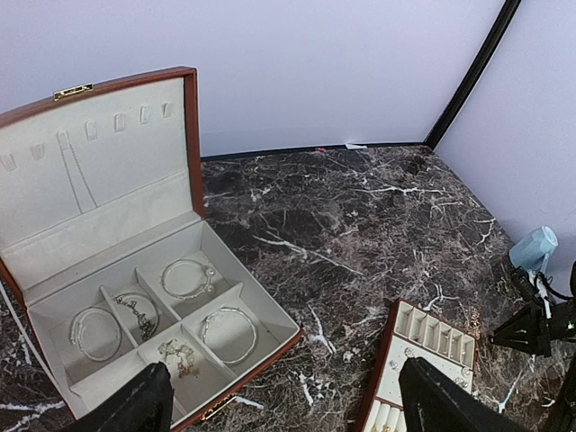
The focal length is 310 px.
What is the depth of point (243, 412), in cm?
27.4
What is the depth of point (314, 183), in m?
0.553
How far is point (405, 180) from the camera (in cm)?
65.4
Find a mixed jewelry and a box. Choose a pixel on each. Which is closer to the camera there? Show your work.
Mixed jewelry: at (204, 287), depth ≈ 34.6 cm
Box: at (103, 224), depth ≈ 27.5 cm
Depths: 27.5 < 34.6
Closer: box
